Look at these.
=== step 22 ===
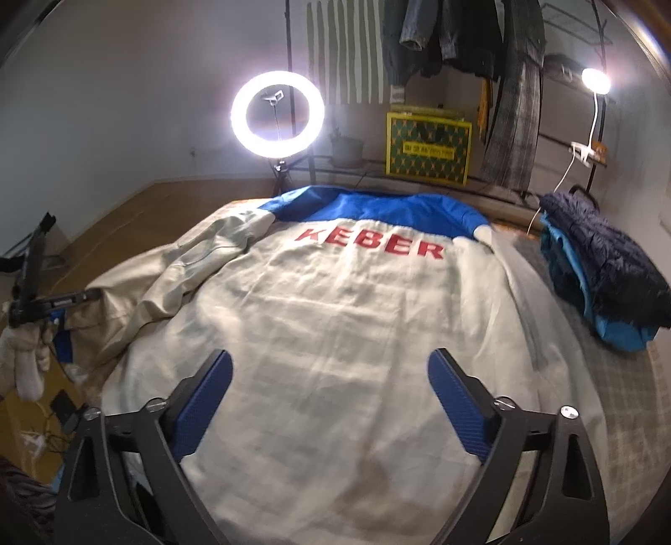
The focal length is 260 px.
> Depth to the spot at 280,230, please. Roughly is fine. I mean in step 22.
55 centimeters.
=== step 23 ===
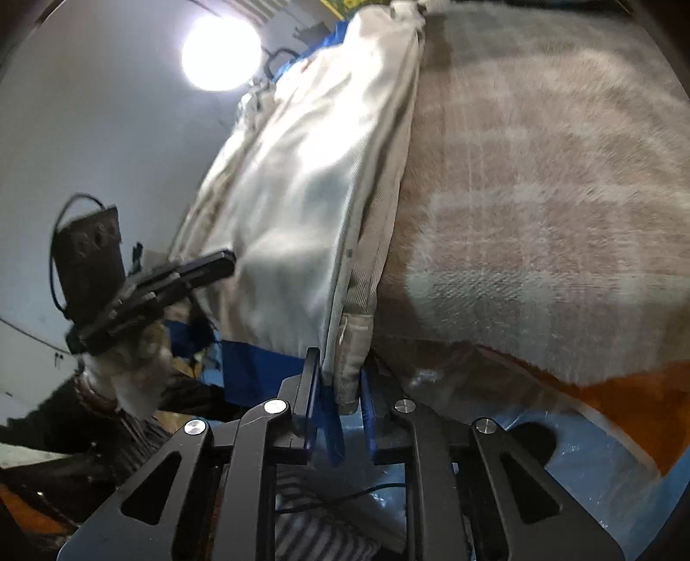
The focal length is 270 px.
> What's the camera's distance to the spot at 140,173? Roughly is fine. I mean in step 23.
178 centimeters.
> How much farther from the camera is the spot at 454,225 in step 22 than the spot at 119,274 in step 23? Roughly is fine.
30 centimeters.
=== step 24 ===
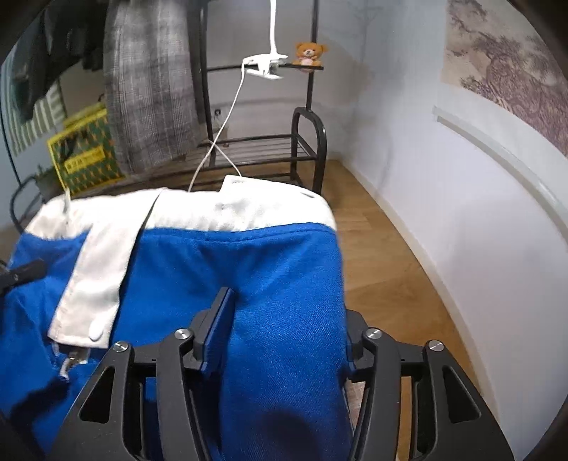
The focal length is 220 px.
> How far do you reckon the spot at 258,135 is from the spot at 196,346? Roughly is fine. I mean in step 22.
63 centimeters.
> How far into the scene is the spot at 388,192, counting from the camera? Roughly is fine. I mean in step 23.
11 centimeters.
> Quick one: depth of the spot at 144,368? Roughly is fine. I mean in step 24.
6 centimeters.
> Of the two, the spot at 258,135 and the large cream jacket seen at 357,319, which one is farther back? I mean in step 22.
The spot at 258,135.
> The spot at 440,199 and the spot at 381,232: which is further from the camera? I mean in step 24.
The spot at 381,232.
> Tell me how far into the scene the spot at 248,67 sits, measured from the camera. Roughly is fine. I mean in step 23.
66 centimeters.
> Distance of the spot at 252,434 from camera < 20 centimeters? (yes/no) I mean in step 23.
Yes.
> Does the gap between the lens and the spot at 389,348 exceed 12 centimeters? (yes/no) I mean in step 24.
No.
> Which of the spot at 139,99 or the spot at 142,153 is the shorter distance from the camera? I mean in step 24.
The spot at 139,99.
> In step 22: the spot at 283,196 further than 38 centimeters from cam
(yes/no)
Yes.
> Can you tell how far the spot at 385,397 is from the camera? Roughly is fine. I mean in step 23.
9 centimeters.
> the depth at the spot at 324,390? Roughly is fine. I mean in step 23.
10 centimeters.
